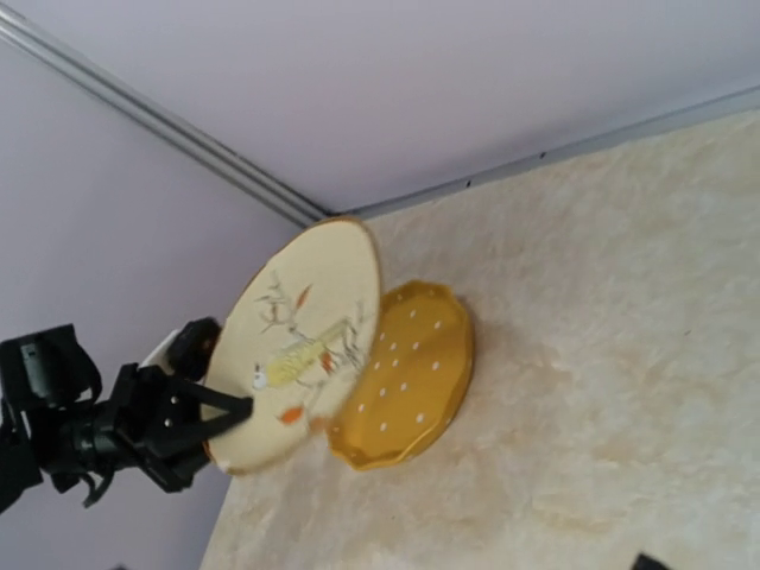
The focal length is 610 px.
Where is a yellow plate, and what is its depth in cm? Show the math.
Position in the image: (405, 400)
Edge pixels: (374, 467), (447, 287)
Size in the image = √((447 − 374)² + (467 − 287)²) = 194 px
Real size ≈ 18.0 cm
Distance = focal length × real size / size in the image = 610 × 18.0 / 194 = 56.6 cm
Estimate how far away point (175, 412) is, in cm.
44.3
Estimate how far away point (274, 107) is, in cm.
70.2
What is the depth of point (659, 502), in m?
0.343
